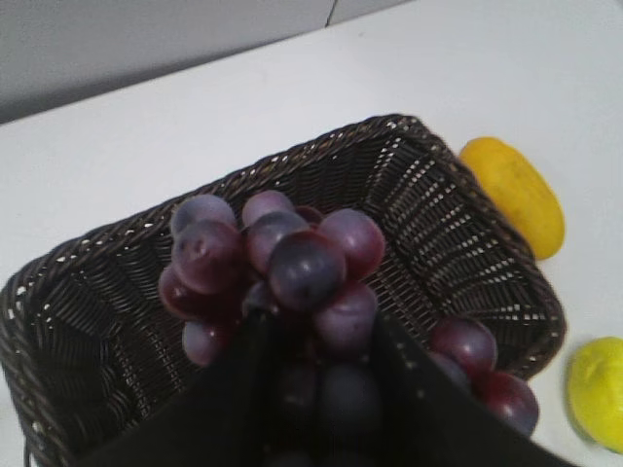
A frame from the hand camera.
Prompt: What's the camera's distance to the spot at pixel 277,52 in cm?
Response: 48.2

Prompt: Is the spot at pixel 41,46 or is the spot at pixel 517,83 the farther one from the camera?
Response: spot at pixel 517,83

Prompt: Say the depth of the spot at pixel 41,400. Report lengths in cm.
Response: 22.1

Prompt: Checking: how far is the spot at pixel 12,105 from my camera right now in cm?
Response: 41.6

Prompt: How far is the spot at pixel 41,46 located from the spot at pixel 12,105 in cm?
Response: 6.9

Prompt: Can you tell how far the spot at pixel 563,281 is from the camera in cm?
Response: 46.0

